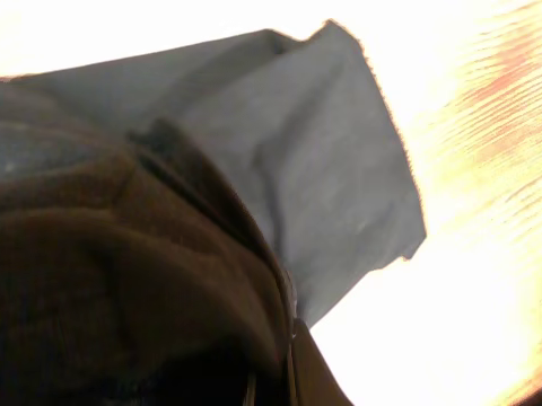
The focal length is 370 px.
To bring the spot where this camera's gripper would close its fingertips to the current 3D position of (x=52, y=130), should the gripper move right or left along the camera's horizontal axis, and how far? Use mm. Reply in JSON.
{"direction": "left", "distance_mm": 125}

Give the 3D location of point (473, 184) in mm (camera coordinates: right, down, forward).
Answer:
(163, -15, 291)

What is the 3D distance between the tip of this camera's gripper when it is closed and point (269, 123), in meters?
0.17

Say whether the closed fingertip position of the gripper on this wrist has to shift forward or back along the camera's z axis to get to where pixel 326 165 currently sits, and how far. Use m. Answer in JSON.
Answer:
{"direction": "forward", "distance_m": 0.155}

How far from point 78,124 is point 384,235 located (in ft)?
0.72

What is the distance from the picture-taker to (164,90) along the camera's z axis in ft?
0.76

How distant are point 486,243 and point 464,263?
25 millimetres

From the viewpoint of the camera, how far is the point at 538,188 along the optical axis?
1.000ft

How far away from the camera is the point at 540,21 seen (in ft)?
0.91

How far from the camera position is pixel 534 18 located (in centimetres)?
27.6

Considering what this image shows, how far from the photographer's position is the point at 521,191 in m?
0.30

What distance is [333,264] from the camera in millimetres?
268

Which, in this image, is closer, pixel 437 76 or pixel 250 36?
pixel 250 36

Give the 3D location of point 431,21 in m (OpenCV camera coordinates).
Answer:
(0.116, -0.131, 0.261)

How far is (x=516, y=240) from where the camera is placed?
31.0 centimetres

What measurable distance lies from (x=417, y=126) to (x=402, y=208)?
0.203 ft

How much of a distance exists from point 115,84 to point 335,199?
16.0cm

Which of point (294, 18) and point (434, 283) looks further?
point (434, 283)

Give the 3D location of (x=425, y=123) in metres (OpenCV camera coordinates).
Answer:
(0.116, -0.060, 0.274)

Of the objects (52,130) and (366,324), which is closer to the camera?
(52,130)

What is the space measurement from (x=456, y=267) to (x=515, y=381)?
0.14 m

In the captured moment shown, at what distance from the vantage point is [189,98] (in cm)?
23.4

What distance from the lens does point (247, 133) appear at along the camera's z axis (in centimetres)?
23.9

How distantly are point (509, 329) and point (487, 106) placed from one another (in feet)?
0.66

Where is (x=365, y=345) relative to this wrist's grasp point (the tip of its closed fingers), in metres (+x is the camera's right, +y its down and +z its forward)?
(0.077, 0.083, 0.203)

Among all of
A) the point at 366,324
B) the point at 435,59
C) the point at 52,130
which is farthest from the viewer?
the point at 366,324

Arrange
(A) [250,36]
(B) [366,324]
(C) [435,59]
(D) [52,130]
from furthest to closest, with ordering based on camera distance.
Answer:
(B) [366,324], (C) [435,59], (A) [250,36], (D) [52,130]
